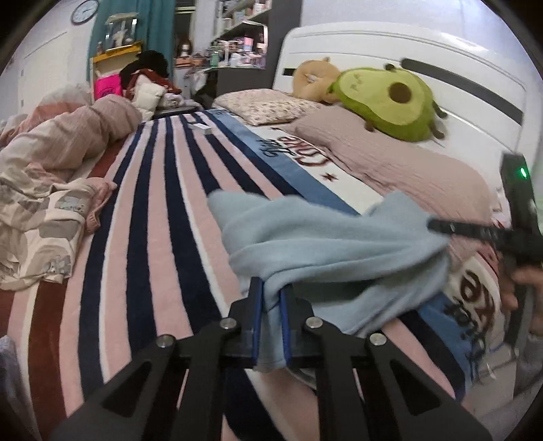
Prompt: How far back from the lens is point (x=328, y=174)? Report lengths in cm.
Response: about 44.8 cm

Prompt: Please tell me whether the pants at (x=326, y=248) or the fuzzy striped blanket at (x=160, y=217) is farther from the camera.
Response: the fuzzy striped blanket

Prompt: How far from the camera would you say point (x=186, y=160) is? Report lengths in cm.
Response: about 46.8 cm

